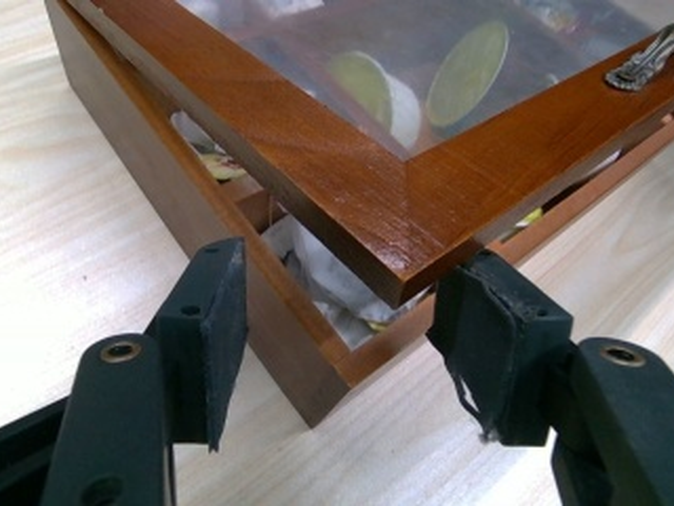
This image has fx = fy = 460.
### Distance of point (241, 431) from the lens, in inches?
5.7in.

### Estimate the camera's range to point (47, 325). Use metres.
0.148m.

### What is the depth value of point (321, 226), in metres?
0.083m.

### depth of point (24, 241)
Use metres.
0.162m.

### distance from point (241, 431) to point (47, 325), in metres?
0.075m.

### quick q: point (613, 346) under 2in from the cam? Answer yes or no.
No.

